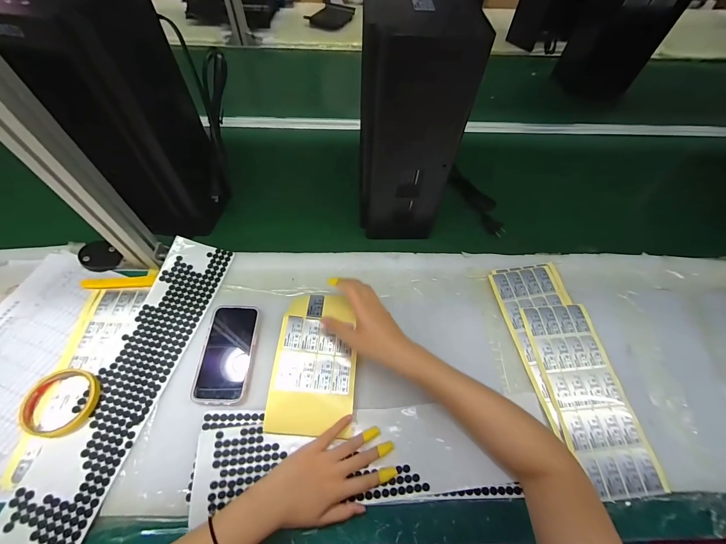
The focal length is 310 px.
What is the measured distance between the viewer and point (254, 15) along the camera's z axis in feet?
3.38

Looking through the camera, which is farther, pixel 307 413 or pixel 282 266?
pixel 282 266

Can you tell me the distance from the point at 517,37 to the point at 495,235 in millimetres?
883

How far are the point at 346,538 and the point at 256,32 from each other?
1.38 metres

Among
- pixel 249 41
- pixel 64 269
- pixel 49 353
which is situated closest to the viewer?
pixel 49 353

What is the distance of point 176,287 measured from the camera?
537mm

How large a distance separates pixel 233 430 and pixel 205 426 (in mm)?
39

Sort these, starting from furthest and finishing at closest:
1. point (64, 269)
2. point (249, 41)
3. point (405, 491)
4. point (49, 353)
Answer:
point (249, 41) > point (64, 269) > point (49, 353) > point (405, 491)

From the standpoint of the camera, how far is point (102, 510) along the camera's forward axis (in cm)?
38.5

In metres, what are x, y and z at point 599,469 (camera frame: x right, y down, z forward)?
(0.326, 0.273, 0.426)

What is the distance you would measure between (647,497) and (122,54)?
89.4 centimetres

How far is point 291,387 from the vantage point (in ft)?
1.44

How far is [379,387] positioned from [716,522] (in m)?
0.48

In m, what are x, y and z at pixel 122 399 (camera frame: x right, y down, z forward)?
(-0.346, 0.185, 0.447)

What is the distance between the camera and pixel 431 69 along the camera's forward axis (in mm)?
382

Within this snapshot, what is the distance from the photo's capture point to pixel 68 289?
0.53m

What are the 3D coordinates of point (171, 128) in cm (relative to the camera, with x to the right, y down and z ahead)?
(-30.3, -22.7, 49.3)

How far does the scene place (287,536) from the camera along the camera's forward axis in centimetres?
38.3

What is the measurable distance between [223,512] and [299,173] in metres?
0.57

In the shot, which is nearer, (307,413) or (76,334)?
(307,413)

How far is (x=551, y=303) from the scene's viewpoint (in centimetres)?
54.7

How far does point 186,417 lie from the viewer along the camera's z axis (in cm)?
43.4
